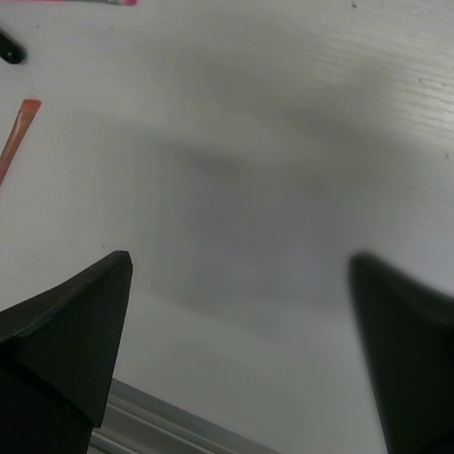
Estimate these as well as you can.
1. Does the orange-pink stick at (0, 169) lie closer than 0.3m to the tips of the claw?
yes
